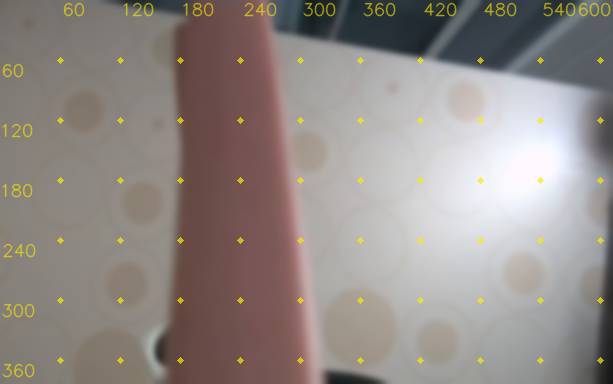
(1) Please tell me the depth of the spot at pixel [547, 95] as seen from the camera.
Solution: Approximately 82.1 cm.
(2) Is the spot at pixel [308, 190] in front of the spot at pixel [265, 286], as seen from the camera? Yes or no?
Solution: No.
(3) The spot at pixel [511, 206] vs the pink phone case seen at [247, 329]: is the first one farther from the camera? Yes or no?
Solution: Yes.
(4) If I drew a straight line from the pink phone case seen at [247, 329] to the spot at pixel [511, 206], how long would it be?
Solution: Approximately 78.4 cm.
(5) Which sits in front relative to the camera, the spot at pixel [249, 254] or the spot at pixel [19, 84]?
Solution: The spot at pixel [249, 254].
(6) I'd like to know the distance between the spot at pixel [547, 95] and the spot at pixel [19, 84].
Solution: Approximately 79.1 cm.
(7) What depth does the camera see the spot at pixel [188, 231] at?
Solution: Approximately 6.8 cm.
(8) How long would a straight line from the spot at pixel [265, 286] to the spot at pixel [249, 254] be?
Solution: Approximately 0.4 cm.
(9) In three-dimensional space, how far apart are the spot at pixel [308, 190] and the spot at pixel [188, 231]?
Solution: Approximately 68.9 cm.
